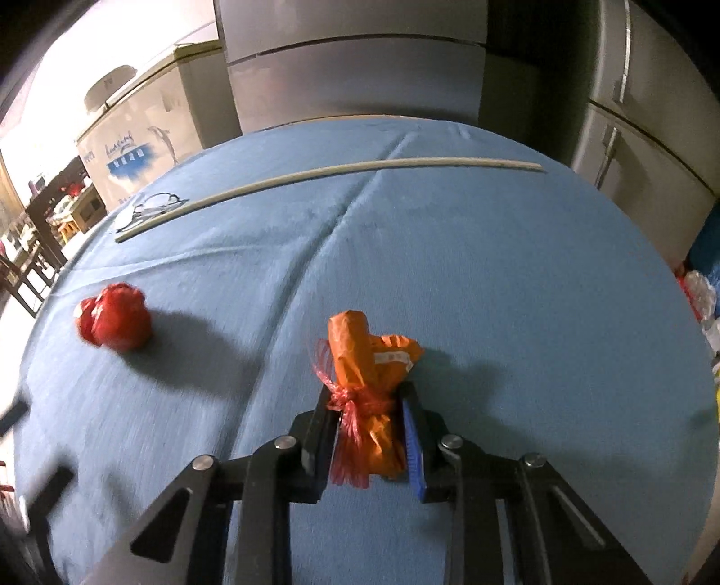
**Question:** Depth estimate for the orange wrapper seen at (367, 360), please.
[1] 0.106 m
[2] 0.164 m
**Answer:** 1

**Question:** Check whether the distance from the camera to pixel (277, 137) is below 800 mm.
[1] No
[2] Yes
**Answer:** 2

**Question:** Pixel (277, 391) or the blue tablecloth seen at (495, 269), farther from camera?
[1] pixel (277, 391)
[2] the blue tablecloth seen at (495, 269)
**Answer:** 2

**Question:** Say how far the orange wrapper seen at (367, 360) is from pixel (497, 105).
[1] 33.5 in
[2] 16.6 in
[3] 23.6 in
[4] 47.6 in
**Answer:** 4

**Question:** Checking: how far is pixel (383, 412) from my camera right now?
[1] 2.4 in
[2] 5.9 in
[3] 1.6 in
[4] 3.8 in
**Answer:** 4

